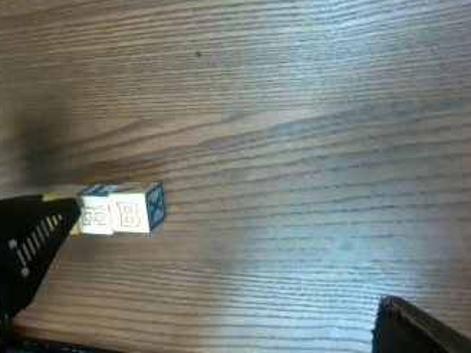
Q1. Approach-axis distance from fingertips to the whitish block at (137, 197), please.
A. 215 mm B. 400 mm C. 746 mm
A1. A. 215 mm

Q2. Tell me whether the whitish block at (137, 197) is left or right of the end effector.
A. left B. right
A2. A. left

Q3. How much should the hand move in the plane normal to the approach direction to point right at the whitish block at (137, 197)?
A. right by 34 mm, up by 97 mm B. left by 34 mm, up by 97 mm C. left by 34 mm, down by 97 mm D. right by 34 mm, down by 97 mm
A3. C. left by 34 mm, down by 97 mm

